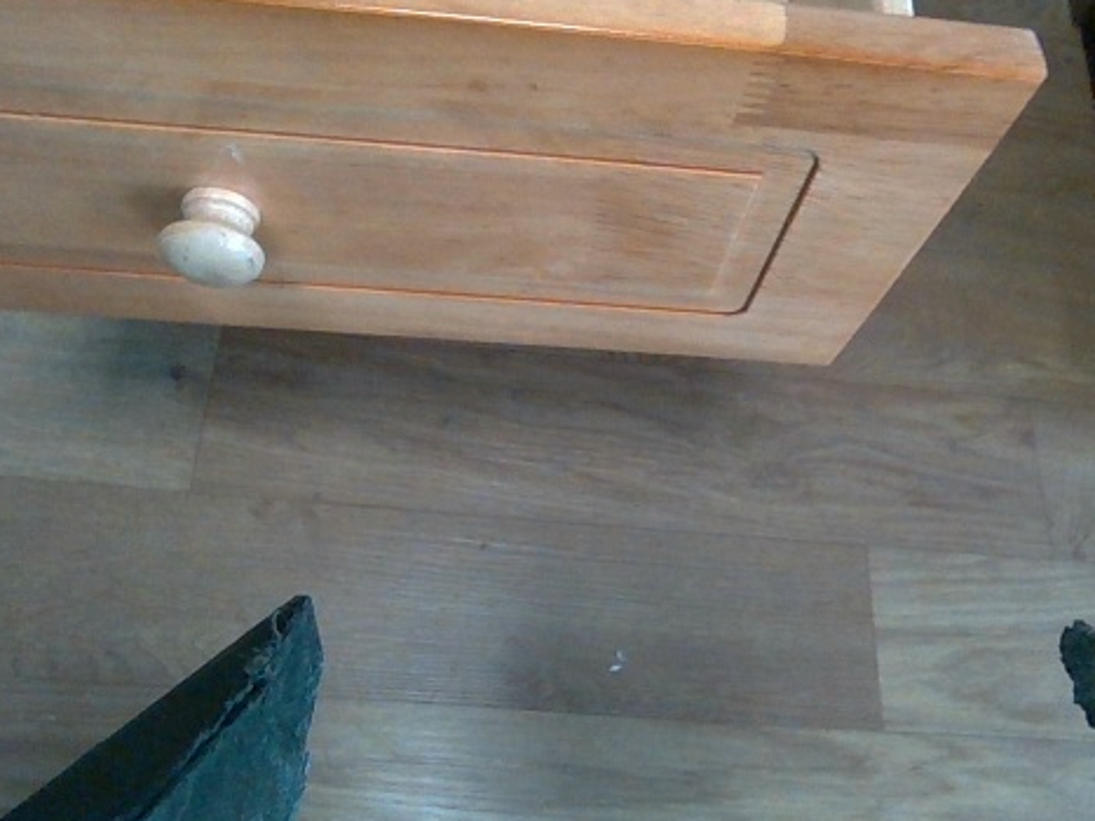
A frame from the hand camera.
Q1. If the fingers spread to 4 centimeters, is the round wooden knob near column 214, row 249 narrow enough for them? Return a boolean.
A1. true

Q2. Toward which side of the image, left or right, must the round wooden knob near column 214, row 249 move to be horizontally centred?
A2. right

